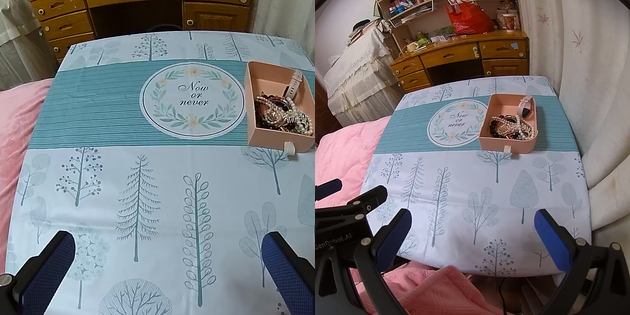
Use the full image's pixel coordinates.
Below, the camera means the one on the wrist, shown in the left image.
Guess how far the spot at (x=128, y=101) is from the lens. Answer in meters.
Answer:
About 0.418 m
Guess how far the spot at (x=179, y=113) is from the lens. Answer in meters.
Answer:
About 0.391 m
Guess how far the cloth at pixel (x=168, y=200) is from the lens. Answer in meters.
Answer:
About 0.317 m
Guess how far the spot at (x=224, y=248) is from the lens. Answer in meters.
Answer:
About 0.274 m
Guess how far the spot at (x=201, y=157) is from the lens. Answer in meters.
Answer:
About 0.344 m
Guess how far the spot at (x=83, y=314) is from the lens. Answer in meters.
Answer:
About 0.246 m
